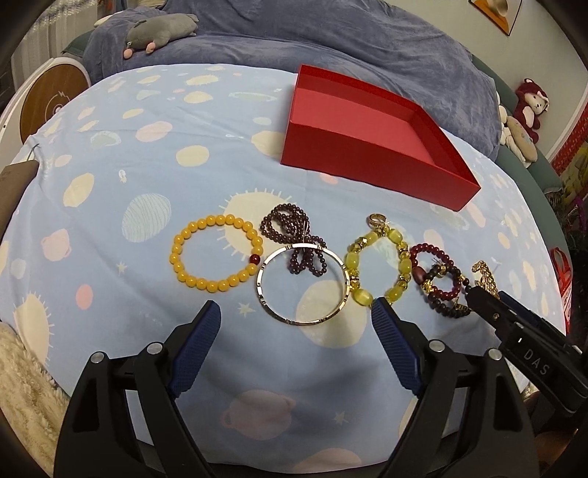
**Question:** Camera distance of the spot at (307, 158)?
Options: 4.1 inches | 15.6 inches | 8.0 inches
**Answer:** 8.0 inches

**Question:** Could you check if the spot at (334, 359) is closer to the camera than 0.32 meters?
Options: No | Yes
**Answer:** Yes

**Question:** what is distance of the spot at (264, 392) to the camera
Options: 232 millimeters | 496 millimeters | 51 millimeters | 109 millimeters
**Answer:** 109 millimeters

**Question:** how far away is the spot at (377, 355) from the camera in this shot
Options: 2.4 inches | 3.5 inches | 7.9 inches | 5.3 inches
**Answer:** 5.3 inches

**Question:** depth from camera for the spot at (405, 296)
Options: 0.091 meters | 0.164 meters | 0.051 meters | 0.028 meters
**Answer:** 0.164 meters

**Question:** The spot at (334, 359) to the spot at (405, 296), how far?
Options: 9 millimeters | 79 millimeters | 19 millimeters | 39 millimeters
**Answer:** 79 millimeters

